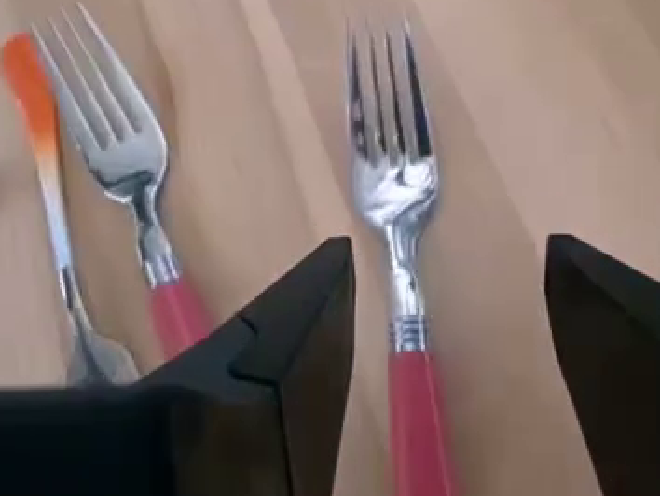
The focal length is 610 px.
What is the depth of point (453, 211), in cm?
18.7
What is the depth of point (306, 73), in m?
0.213
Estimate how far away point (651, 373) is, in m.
0.070
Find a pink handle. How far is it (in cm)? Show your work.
Location: (418, 440)
Edge pixels: (392, 432), (443, 429)
Span in the image = sqrt((443 - 392)^2 + (432 - 429)^2) = 51 px
Physical span: about 1.3 cm
Distance from the camera = focal length * physical span / span in the image = 610 * 1.3 / 51 = 15.5 cm
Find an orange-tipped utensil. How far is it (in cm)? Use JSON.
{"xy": [99, 362], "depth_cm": 17.7}
